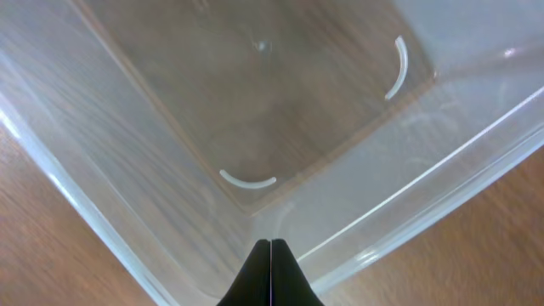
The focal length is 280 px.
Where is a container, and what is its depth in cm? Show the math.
Pixel: (376, 174)
Endpoints: (28, 152), (531, 152)
Apparent span = 531 - 28 = 503 px
Actual span ≈ 34.8 cm
Depth = focal length * actual span / apparent span = 280 * 34.8 / 503 = 19.4 cm
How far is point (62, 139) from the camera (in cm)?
19.1
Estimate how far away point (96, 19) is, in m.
0.182
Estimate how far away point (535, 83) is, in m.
0.183
